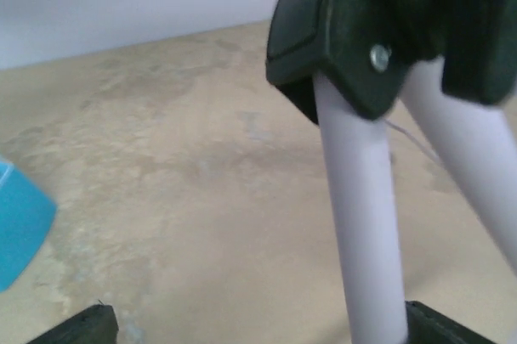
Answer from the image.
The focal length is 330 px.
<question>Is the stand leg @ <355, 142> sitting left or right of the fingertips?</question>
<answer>Right</answer>
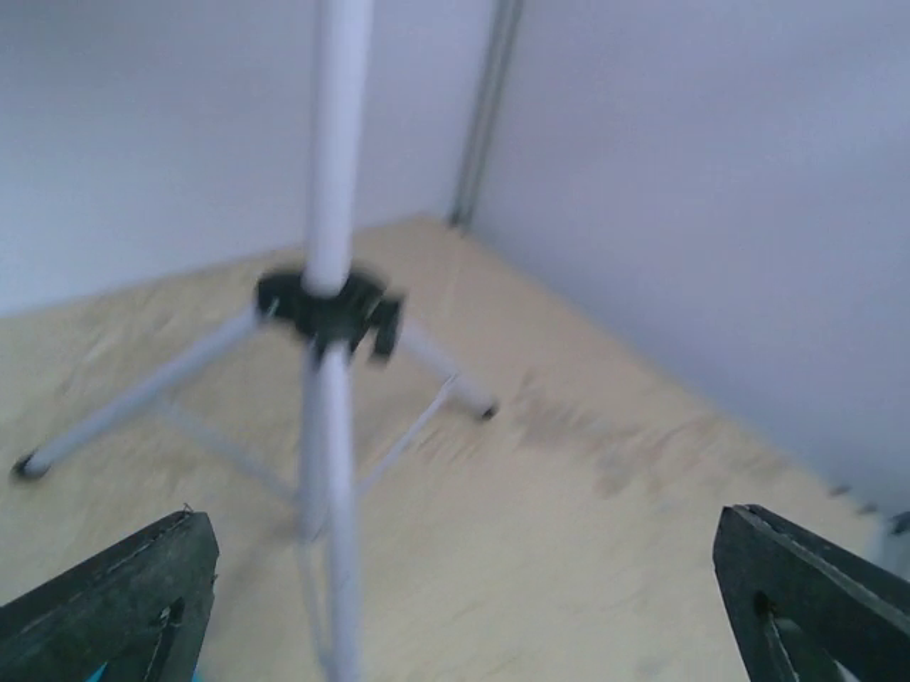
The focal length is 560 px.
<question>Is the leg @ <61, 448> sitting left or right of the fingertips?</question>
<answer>Left</answer>
